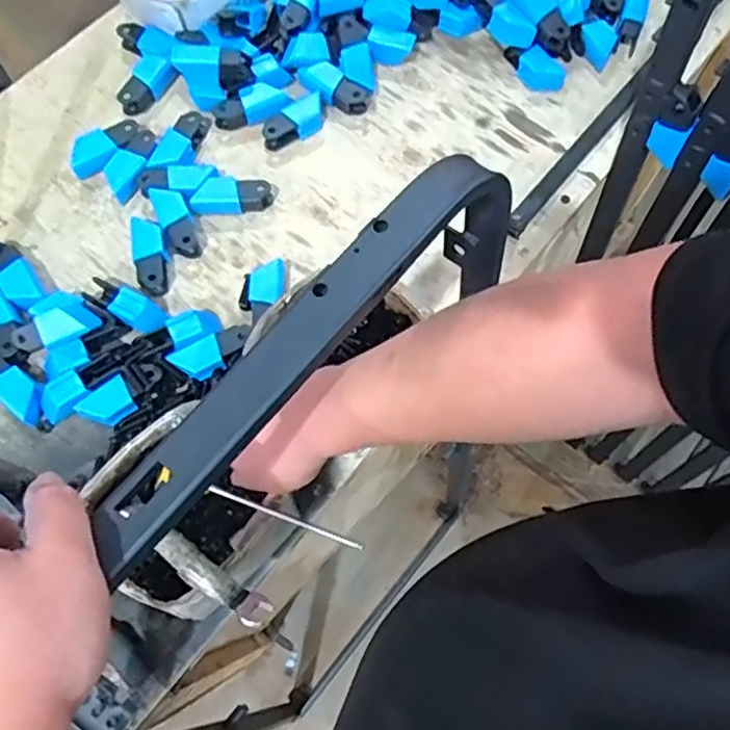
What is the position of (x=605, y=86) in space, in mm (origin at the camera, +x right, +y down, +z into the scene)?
(289, -334, 798)

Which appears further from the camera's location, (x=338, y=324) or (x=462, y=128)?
(x=462, y=128)

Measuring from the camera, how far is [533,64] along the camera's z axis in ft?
2.540

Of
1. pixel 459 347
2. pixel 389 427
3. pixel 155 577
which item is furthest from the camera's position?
pixel 155 577

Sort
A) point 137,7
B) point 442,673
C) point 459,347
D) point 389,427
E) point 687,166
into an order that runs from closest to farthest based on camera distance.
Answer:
point 442,673, point 459,347, point 389,427, point 687,166, point 137,7

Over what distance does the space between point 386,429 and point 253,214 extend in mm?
398

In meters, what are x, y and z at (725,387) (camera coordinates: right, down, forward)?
(0.150, 0.009, 0.277)

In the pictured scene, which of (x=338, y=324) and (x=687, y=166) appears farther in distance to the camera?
(x=687, y=166)

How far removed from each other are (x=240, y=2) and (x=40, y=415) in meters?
0.538

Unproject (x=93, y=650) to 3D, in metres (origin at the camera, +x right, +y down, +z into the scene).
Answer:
(-0.111, 0.117, 0.272)

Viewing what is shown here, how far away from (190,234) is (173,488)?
436 mm

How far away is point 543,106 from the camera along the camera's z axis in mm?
784

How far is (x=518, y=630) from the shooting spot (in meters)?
0.266

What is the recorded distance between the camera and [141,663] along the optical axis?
57.6 centimetres

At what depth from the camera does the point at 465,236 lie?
0.483m

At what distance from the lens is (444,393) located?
401 millimetres

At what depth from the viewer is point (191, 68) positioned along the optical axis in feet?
2.486

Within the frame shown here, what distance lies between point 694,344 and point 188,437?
0.822 ft

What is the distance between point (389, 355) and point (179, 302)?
361mm

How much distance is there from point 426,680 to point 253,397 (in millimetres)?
162

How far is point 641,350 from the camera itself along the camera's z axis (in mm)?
329

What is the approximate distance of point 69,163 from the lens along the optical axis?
76.3cm

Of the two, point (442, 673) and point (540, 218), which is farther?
point (540, 218)
